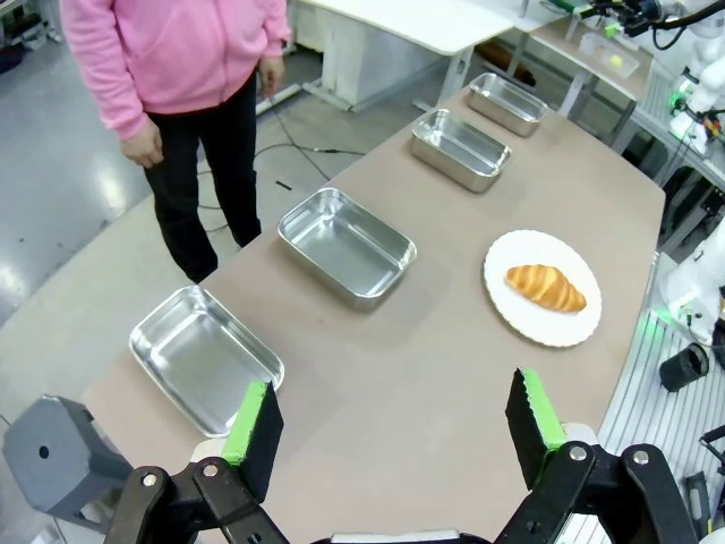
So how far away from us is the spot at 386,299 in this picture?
60.0 cm
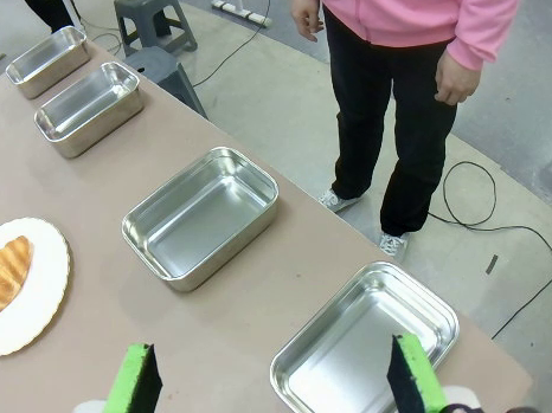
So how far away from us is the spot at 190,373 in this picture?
45.5 cm
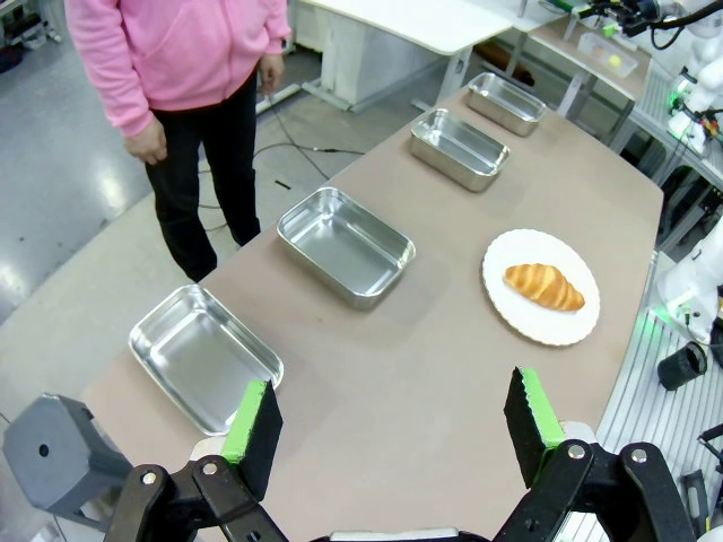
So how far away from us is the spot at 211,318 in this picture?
53.7 cm
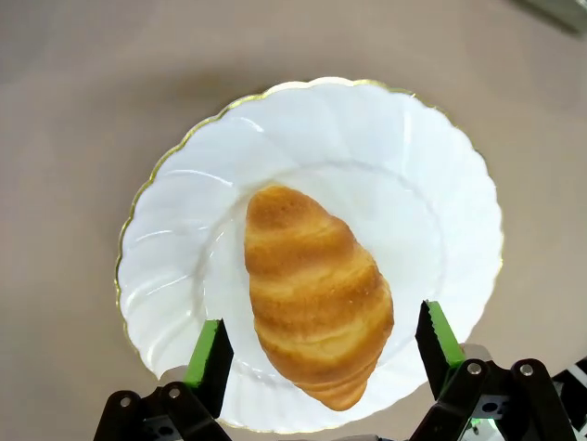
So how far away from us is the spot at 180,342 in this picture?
16.7 cm
